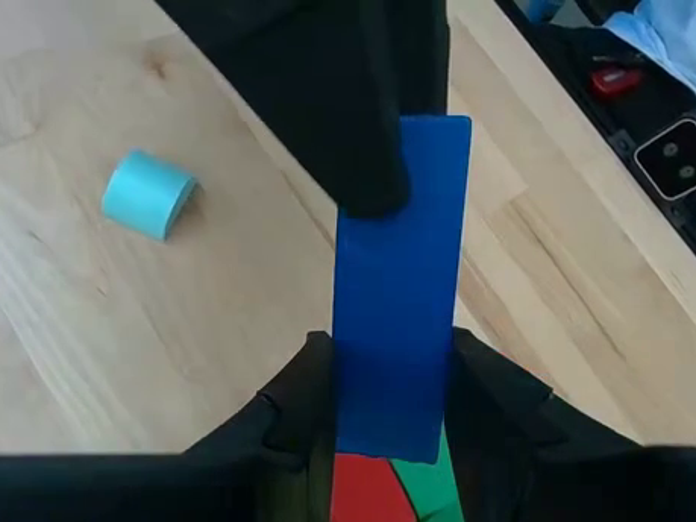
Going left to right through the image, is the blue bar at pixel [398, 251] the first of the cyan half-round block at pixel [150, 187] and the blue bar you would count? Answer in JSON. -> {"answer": "no"}
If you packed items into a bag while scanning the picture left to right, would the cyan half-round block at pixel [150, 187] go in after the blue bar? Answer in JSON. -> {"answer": "no"}
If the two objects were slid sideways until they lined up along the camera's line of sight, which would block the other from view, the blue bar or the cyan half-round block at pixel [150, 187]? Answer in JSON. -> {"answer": "the blue bar"}
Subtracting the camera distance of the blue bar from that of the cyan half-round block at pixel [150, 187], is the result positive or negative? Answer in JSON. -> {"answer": "positive"}
